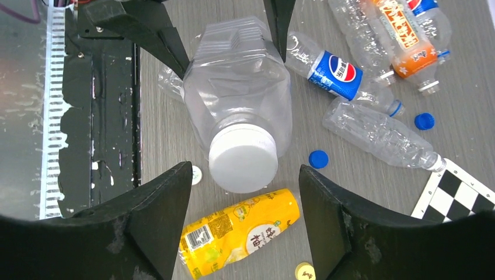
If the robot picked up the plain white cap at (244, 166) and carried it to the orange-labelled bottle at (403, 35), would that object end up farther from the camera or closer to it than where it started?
farther
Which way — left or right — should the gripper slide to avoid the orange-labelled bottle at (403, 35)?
left
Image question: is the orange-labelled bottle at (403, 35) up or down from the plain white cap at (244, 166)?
up
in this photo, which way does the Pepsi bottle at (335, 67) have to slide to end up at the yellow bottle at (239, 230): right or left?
left
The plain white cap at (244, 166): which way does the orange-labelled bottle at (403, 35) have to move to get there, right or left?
left
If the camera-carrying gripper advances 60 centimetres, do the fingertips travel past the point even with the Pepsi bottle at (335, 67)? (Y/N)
Y
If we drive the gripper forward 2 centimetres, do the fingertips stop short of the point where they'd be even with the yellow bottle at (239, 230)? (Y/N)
Y
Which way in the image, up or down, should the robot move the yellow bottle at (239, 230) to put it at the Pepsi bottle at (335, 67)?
up
